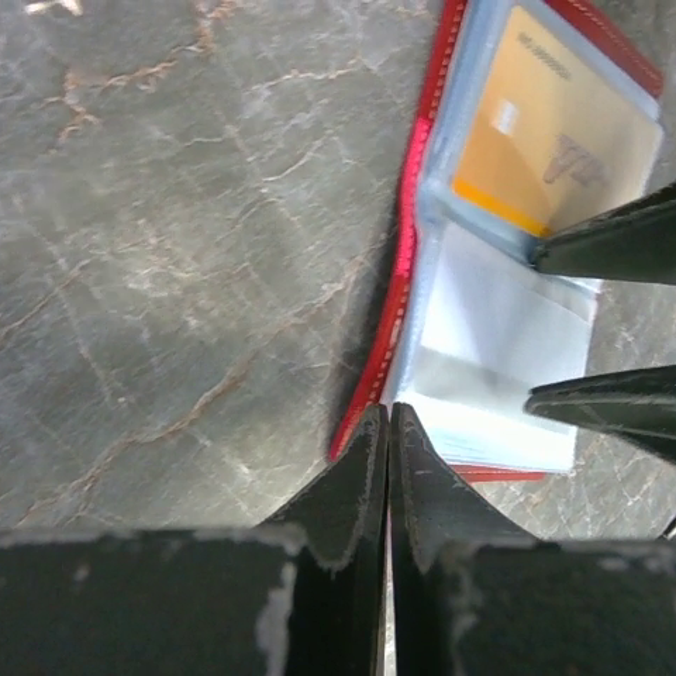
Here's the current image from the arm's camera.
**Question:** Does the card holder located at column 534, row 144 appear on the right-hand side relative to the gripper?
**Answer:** Yes.

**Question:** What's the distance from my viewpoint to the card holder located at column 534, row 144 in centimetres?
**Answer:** 18.0 cm.

